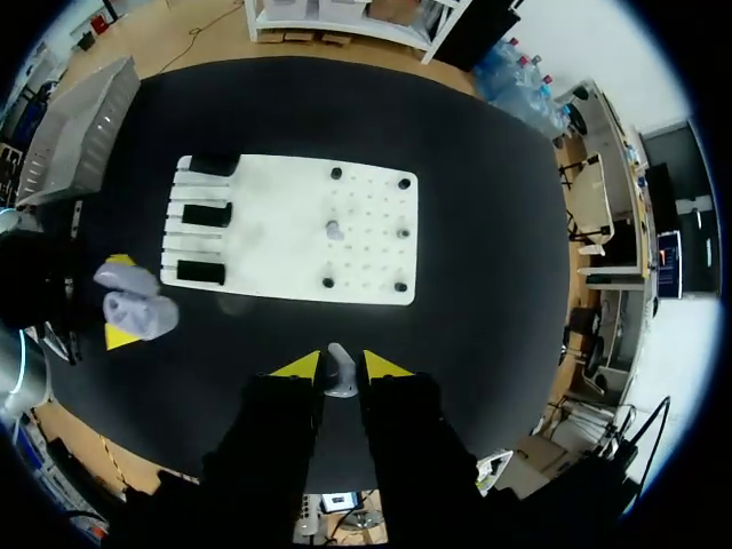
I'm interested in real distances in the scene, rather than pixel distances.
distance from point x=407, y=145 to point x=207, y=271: 27.6 centimeters
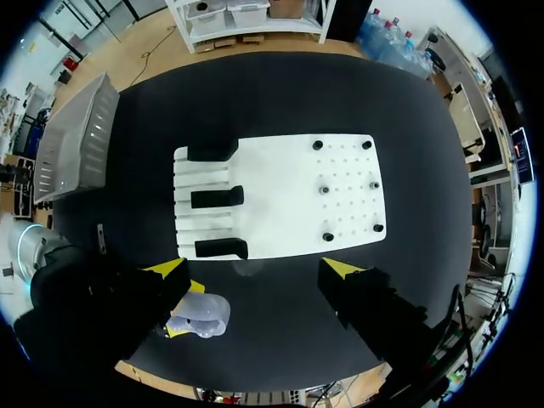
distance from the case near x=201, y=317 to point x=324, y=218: 18.1 centimeters
